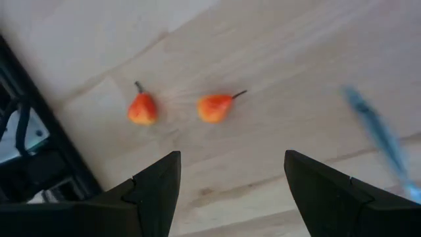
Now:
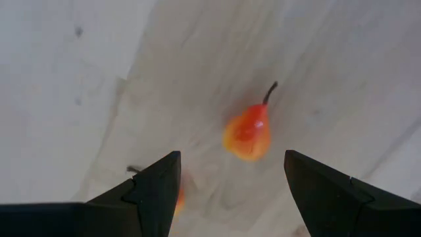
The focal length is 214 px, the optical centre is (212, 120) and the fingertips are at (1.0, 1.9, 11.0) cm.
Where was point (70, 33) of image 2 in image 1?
out of view
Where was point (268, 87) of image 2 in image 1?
[240, 90]
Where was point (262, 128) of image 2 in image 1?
[224, 109]
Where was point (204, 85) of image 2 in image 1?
[208, 65]
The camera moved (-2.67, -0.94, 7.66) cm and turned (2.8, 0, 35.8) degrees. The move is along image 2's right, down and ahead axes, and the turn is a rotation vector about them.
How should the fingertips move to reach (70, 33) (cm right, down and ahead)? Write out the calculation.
In image 1: out of view, so can't triangulate
Estimated depth: about 12.4 cm
Right of the camera: about -8.4 cm
Down from the camera: about -5.1 cm
From the fingertips = (right, down, depth) - fingertips = (-8.4, -5.1, 12.4) - (1.0, 1.9, 11.0) = (-9.4, -7.0, 1.4) cm
Is that point where the fingertips would close? no
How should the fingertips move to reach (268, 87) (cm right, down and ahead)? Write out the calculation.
In image 1: (240, 90)
Lens distortion: small
Corrected for the turn = (240, 90) rotated by (-2.8, 0, -35.8) degrees = (220, 89)
Shift in x = 220 - 268 = -48 px
Pixels from centre = 220 - 212 = 8 px
Depth = (focal length * move right - pixels from centre * move ahead) / shift = (214 * (-2.67) - 8 * 7.66) / (-48) = (-571.38 - 61.28) / (-48) = -632.66 / (-48) = 13.2 cm
Right of the camera = (x - centre x) * depth / focal length = (268 - 212) * 13.2 / 214 = 3.5 cm
Down from the camera = (y - centre y) * depth / focal length = (87 - 120) * 13.2 / 214 = -2.0 cm
From the fingertips = (right, down, depth) - fingertips = (3.5, -2.0, 13.2) - (1.0, 1.9, 11.0) = (2.5, -3.9, 2.2) cm
Is that point where the fingertips would close? no
